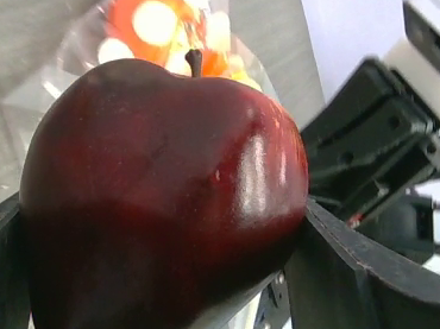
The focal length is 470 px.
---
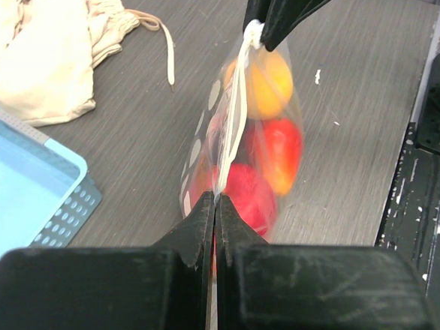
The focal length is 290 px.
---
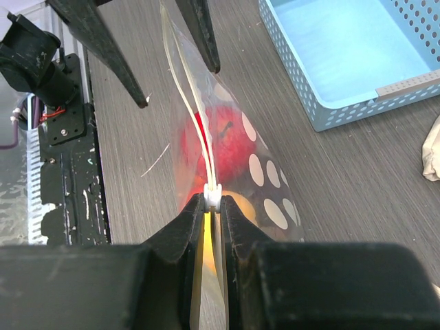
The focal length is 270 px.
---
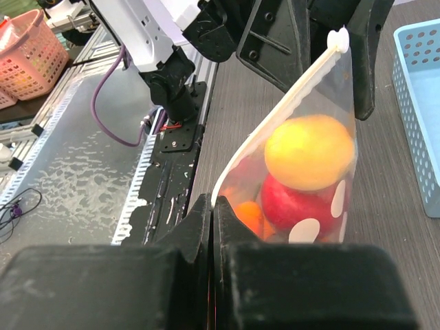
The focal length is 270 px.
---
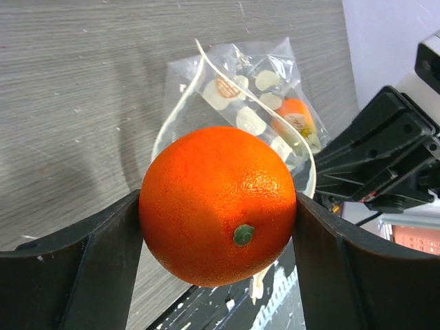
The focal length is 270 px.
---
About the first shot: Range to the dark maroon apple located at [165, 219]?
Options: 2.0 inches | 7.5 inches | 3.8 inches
3.8 inches
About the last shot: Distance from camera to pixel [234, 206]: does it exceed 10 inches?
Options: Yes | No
No
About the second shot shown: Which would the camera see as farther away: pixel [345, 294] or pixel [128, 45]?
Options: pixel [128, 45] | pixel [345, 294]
pixel [128, 45]
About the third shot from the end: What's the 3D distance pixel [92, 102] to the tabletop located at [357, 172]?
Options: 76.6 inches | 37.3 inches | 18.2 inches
18.2 inches
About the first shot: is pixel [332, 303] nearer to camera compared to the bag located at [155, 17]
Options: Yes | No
Yes
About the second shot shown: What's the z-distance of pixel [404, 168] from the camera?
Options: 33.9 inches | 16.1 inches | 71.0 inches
16.1 inches
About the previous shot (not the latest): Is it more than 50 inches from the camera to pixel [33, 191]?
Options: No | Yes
No
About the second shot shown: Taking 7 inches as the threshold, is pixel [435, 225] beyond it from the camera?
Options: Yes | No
Yes
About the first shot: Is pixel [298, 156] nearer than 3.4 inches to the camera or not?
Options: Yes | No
No
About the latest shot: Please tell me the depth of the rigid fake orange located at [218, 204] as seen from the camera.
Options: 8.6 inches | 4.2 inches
4.2 inches
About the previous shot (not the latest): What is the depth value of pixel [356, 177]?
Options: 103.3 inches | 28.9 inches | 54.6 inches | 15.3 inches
15.3 inches
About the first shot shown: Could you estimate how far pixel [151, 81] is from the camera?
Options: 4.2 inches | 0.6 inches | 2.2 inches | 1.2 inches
4.2 inches
